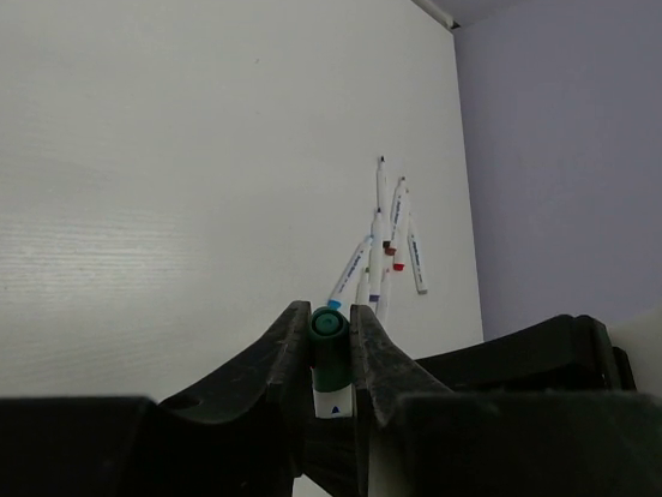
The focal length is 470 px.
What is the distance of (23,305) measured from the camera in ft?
0.886

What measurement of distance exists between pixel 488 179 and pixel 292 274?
49.5 centimetres

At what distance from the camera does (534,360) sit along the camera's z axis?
14.8 cm

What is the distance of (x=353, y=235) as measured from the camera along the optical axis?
51.6 centimetres

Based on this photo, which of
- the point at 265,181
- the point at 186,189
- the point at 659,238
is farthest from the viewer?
the point at 659,238

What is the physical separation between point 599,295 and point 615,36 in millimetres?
385

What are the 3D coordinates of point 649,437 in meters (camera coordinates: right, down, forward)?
(0.022, 0.013, 0.030)

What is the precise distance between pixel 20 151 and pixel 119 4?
13.3 cm

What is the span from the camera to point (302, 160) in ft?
1.531

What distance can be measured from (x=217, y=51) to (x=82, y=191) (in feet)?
0.570

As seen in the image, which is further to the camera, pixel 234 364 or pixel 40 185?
pixel 40 185

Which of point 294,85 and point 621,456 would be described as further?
point 294,85

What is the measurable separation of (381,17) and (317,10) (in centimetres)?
14.0

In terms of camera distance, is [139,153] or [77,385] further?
[139,153]

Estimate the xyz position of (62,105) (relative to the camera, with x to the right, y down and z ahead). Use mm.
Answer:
(-168, -90, 300)

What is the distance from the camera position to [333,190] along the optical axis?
0.498 m

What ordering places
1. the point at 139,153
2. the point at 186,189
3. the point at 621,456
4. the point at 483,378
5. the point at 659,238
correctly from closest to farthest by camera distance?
the point at 621,456 → the point at 483,378 → the point at 139,153 → the point at 186,189 → the point at 659,238

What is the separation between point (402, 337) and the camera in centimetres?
56.7

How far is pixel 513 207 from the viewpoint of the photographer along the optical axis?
0.771 metres

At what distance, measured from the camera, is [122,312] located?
0.313 meters

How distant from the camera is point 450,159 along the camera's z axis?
730 mm

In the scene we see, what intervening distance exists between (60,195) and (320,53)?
1.044ft

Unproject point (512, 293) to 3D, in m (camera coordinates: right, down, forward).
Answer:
(0.304, 0.075, 0.771)
